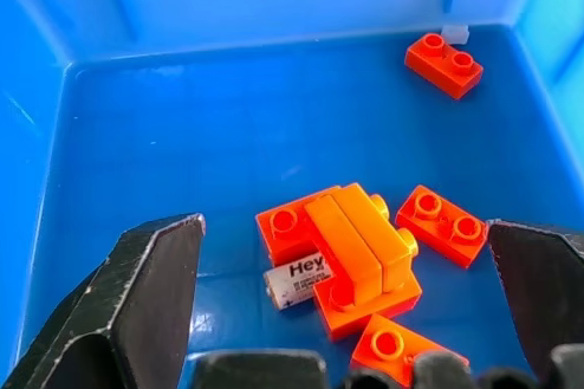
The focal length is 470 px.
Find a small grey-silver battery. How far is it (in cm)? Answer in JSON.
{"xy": [297, 280], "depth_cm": 15.5}
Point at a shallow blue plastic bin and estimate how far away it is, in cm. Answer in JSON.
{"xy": [118, 127], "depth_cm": 20.3}
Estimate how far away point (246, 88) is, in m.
0.214
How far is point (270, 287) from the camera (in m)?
0.157
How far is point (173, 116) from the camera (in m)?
0.206
